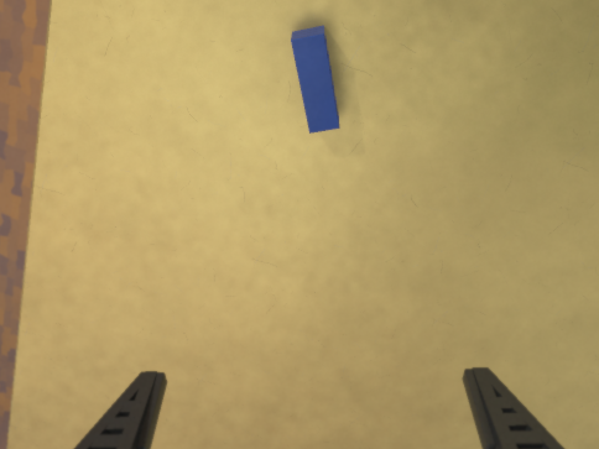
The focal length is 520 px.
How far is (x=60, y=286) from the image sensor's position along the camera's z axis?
1.482 feet

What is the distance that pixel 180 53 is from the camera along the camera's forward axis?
335mm

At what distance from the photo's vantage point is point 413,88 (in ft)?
1.12

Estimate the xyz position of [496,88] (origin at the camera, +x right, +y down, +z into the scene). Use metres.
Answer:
(0.126, -0.087, 0.340)

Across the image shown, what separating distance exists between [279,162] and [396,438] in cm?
36.3

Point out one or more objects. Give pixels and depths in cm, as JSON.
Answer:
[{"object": "block", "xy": [316, 78], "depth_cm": 32.3}]

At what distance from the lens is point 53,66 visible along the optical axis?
0.34 meters

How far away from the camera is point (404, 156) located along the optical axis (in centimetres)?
37.0

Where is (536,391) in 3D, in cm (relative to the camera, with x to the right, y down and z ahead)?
(23.9, 16.8, 51.2)

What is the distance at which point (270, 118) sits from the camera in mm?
357

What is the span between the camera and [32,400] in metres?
0.55

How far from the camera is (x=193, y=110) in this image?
356 mm
